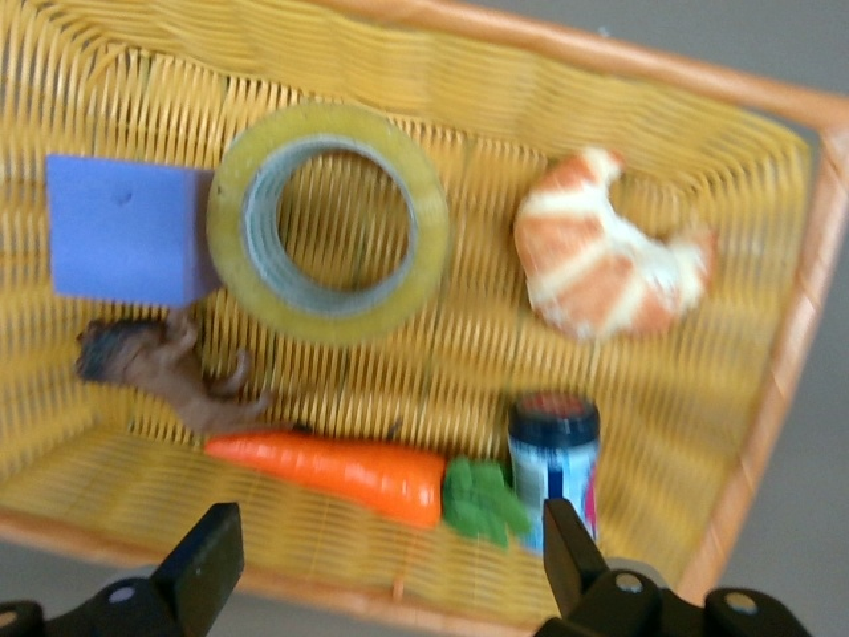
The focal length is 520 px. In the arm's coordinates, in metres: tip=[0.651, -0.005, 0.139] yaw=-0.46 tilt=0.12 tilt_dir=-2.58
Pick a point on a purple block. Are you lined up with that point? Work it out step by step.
Purple block: at (128, 219)
Spot straight below the gripper: (421, 369)
Gap right in the picture: about -0.125 m
Gap up in the picture: about 0.090 m
Picture right, in the arm's axes = (cos(yaw), sin(yaw)) = (cos(-0.46), sin(-0.46)) = (0.896, -0.444)
Picture up, in the arm's axes = (-sin(yaw), cos(yaw)) = (0.444, 0.896)
Move = gap right * picture right + gap up * picture up = -0.125 * (0.896, -0.444) + 0.090 * (0.444, 0.896) = (-0.072, 0.136) m
Target = tip + move = (0.651, -0.005) + (-0.072, 0.136) = (0.579, 0.131) m
Length of the move = sqrt((-0.072)^2 + 0.136^2) = 0.154 m
Lined up (within 0.02 m)? 0.154 >= 0.02, so no
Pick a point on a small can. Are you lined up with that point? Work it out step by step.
Small can: at (552, 441)
Spot straight below the gripper: (421, 369)
Gap right in the picture: about 0.070 m
Gap up in the picture: about -0.024 m
Picture right, in the arm's axes = (cos(yaw), sin(yaw)) = (cos(-0.46), sin(-0.46)) = (0.896, -0.444)
Picture up, in the arm's axes = (-sin(yaw), cos(yaw)) = (0.444, 0.896)
Move = gap right * picture right + gap up * picture up = 0.070 * (0.896, -0.444) + (-0.024) * (0.444, 0.896) = (0.052, -0.053) m
Target = tip + move = (0.651, -0.005) + (0.052, -0.053) = (0.703, -0.058) m
Length of the move = sqrt(0.052^2 + (-0.053)^2) = 0.074 m
Lined up (within 0.02 m)? 0.074 >= 0.02, so no
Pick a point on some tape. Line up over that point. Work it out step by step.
Tape: at (255, 266)
Spot straight below the gripper: (421, 369)
Gap right in the picture: about -0.074 m
Gap up in the picture: about 0.067 m
Picture right, in the arm's axes = (cos(yaw), sin(yaw)) = (cos(-0.46), sin(-0.46)) = (0.896, -0.444)
Picture up, in the arm's axes = (-sin(yaw), cos(yaw)) = (0.444, 0.896)
Move = gap right * picture right + gap up * picture up = -0.074 * (0.896, -0.444) + 0.067 * (0.444, 0.896) = (-0.037, 0.093) m
Target = tip + move = (0.651, -0.005) + (-0.037, 0.093) = (0.614, 0.088) m
Length of the move = sqrt((-0.037)^2 + 0.093^2) = 0.100 m
Already lined up (within 0.02 m)? 0.100 >= 0.02, so no
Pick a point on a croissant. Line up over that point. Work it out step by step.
Croissant: at (602, 279)
Spot straight below the gripper: (421, 369)
Gap right in the picture: about 0.088 m
Gap up in the picture: about 0.060 m
Picture right, in the arm's axes = (cos(yaw), sin(yaw)) = (cos(-0.46), sin(-0.46)) = (0.896, -0.444)
Picture up, in the arm's axes = (-sin(yaw), cos(yaw)) = (0.444, 0.896)
Move = gap right * picture right + gap up * picture up = 0.088 * (0.896, -0.444) + 0.060 * (0.444, 0.896) = (0.105, 0.015) m
Target = tip + move = (0.651, -0.005) + (0.105, 0.015) = (0.756, 0.010) m
Length of the move = sqrt(0.105^2 + 0.015^2) = 0.106 m
Already lined up (within 0.02 m)? 0.106 >= 0.02, so no
